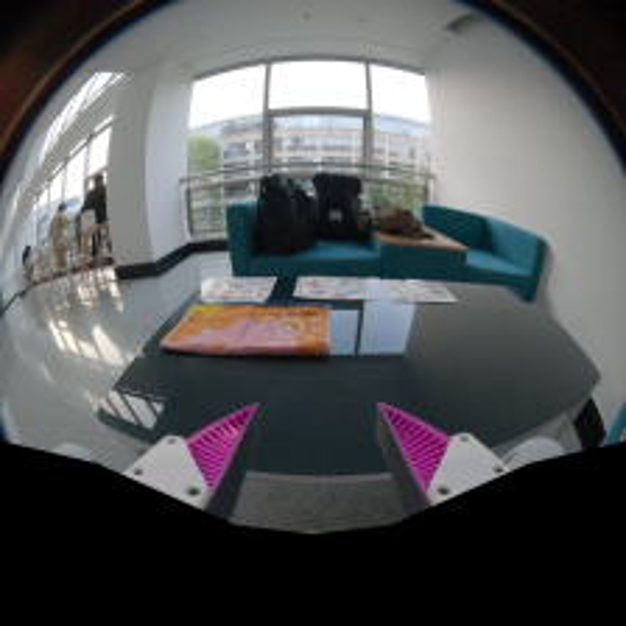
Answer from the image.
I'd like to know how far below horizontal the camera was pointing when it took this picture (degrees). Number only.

30

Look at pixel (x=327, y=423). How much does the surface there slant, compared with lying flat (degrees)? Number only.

0

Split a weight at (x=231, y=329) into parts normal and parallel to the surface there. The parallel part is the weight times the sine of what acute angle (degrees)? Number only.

1

